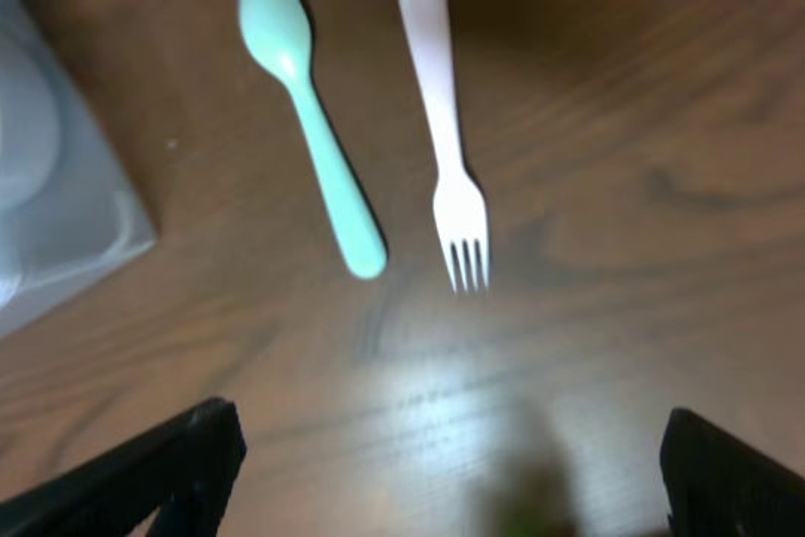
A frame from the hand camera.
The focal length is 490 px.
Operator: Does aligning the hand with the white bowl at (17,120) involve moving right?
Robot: No.
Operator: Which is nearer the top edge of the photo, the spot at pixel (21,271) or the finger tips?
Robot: The spot at pixel (21,271).
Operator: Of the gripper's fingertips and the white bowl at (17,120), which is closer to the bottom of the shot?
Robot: The gripper's fingertips.
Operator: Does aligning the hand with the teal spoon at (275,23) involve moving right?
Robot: No.
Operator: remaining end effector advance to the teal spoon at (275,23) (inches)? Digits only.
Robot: 7.3
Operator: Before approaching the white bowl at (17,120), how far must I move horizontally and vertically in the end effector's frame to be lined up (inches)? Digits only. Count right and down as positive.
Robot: (-7.4, -1.7)
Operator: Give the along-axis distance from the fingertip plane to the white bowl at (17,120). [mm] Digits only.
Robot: 143
